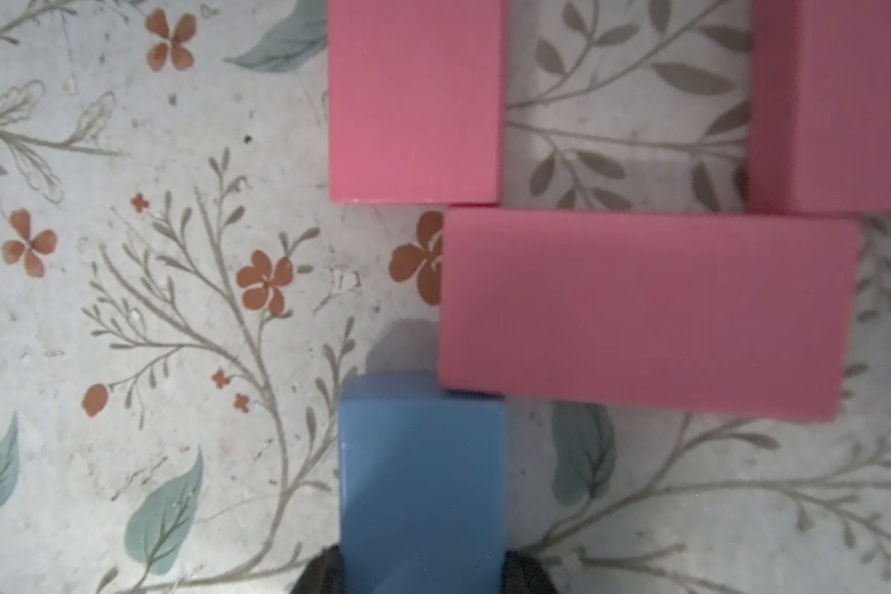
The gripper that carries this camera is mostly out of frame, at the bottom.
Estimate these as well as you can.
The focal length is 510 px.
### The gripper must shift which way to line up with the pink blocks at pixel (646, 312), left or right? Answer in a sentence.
With the gripper as reference, the pink blocks at pixel (646, 312) sits to the right.

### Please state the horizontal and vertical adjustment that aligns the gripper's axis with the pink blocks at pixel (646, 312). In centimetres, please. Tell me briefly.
Move 3.3 centimetres to the right and 5.1 centimetres up.

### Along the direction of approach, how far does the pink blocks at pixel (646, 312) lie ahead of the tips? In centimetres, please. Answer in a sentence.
Ignoring sideways offset, the pink blocks at pixel (646, 312) is ahead of the fingertips along the gripper's axis by 0.7 centimetres.

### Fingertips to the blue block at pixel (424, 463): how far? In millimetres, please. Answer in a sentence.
Right now, the blue block at pixel (424, 463) is 25 millimetres from the gripper tips.

